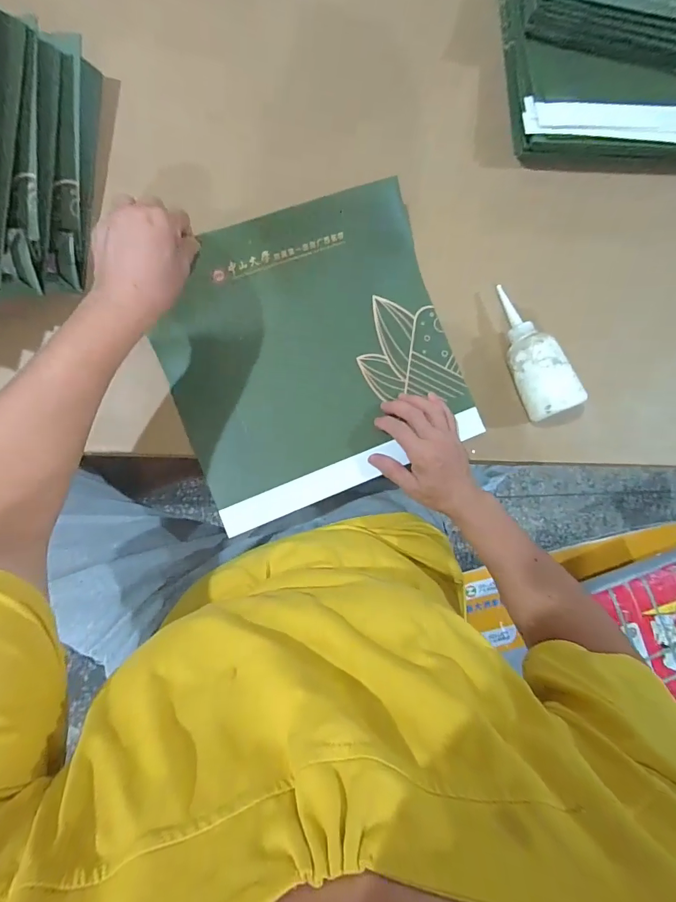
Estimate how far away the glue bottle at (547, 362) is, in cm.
47.2
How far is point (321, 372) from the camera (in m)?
0.44
